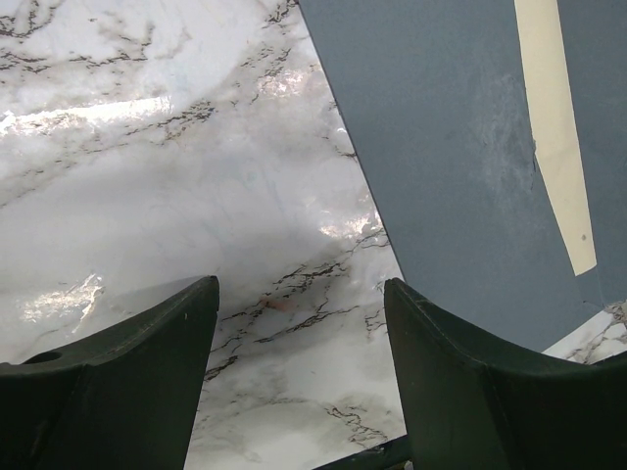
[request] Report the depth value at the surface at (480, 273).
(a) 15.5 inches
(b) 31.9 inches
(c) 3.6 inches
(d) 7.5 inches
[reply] (d)
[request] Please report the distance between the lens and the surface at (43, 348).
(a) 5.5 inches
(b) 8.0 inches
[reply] (a)
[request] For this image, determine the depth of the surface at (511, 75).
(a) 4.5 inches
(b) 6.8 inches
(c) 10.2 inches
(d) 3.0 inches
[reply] (b)
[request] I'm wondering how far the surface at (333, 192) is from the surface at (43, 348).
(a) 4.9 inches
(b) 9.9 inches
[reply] (a)
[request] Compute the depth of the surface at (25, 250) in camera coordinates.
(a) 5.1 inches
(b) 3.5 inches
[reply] (a)
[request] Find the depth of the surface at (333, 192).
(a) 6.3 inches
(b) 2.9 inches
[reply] (a)
